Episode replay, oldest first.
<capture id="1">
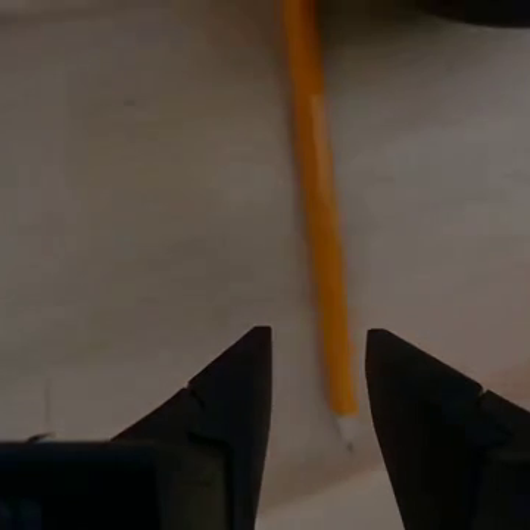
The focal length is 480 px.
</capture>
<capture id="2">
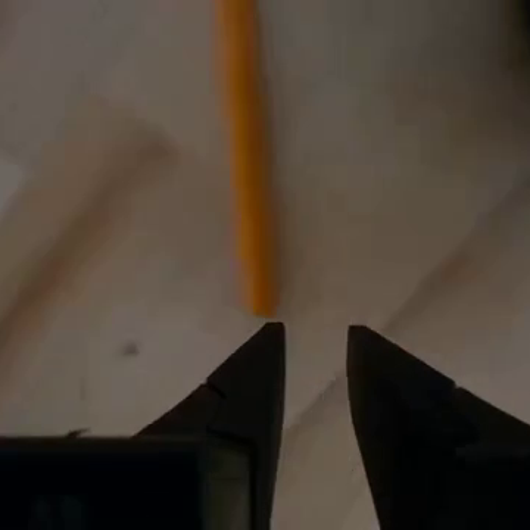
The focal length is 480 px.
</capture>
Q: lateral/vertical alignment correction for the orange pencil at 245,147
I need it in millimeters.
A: 18 to the left, then 44 up
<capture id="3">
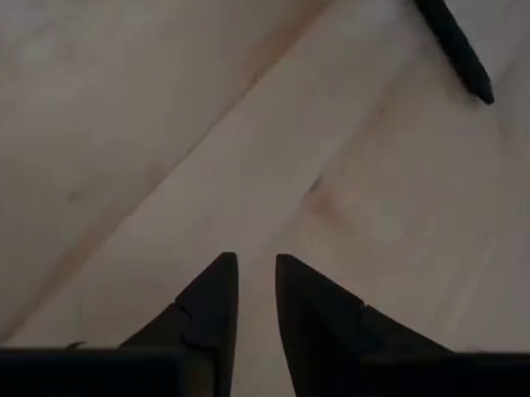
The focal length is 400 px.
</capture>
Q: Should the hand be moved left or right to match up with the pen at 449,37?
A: right
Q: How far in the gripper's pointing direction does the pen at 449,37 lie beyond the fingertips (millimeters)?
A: 126
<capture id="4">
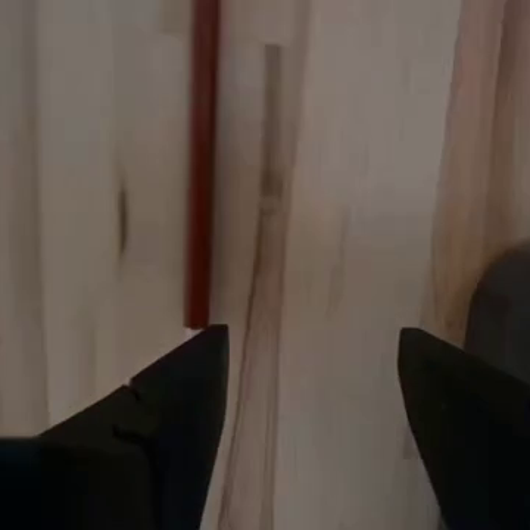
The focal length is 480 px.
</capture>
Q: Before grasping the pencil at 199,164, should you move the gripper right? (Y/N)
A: N
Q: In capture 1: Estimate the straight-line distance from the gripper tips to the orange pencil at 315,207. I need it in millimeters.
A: 37
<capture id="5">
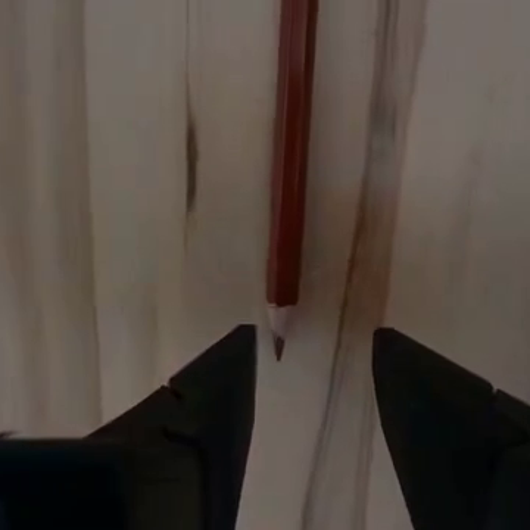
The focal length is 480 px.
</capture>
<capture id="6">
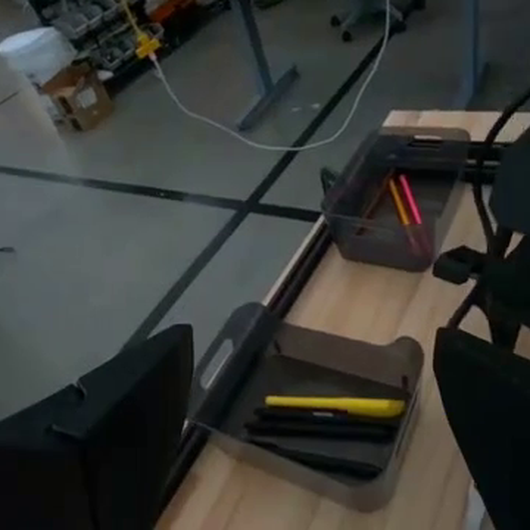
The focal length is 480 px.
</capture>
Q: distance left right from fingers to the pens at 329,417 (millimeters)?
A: 36 to the right
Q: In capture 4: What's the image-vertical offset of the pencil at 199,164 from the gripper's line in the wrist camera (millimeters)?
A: 38 up
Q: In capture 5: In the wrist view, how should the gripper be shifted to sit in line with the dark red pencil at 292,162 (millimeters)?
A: 7 to the left, then 42 up
